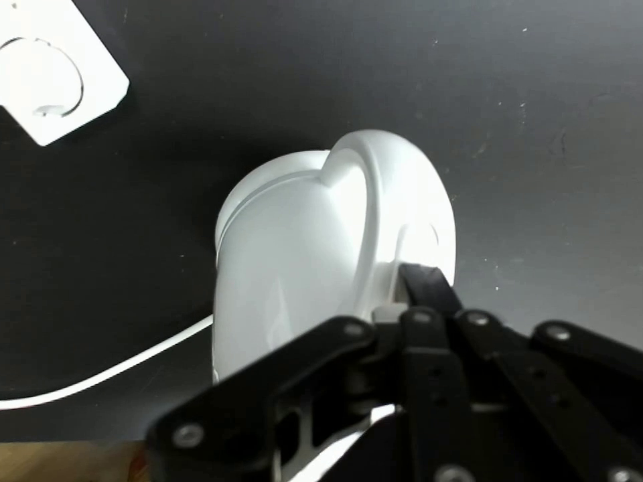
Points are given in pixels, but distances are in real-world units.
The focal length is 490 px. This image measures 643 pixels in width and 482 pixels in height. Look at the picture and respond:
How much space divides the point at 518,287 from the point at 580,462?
37.5cm

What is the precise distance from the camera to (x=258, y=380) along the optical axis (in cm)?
10.0

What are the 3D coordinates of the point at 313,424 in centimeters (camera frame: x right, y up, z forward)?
(-0.2, -4.2, 11.2)

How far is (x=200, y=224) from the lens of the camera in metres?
0.34

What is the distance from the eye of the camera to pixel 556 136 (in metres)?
0.34

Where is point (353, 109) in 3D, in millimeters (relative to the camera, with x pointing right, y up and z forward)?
(21, 83, 311)

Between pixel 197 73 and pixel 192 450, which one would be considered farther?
pixel 197 73

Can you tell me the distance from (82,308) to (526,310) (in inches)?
14.53

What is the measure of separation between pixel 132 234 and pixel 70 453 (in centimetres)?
157.7

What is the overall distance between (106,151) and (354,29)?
0.545ft

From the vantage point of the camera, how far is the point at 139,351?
0.40m

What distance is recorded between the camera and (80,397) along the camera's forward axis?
41.7cm

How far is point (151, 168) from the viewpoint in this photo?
0.31 m

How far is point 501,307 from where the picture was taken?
433 mm

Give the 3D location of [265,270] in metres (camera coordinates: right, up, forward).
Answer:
(-0.027, -0.014, 0.240)

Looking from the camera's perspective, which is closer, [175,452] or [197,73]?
[175,452]

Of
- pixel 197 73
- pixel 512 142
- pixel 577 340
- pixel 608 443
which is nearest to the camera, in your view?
pixel 608 443

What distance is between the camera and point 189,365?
415 millimetres

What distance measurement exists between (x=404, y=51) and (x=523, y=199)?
0.15 m

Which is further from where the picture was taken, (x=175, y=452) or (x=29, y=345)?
(x=29, y=345)

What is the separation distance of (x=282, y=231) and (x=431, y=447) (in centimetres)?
18.7

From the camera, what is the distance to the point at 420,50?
0.974 ft

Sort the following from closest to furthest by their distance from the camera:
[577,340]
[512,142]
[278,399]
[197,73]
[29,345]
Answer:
1. [278,399]
2. [577,340]
3. [197,73]
4. [512,142]
5. [29,345]
